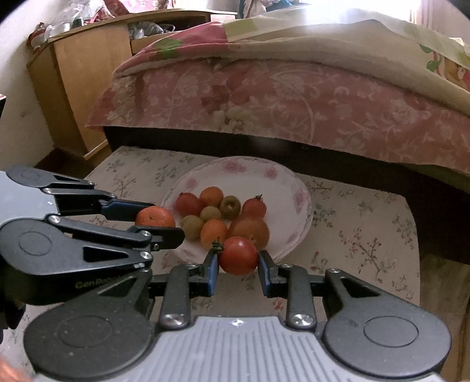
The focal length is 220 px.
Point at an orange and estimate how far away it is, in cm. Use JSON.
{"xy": [214, 230], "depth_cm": 22.7}
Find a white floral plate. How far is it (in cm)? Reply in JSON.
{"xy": [242, 177], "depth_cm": 31.4}
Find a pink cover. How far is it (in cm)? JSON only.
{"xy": [319, 105], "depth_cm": 25.5}
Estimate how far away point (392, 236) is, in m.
0.231
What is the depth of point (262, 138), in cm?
31.4
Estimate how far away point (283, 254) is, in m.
0.203
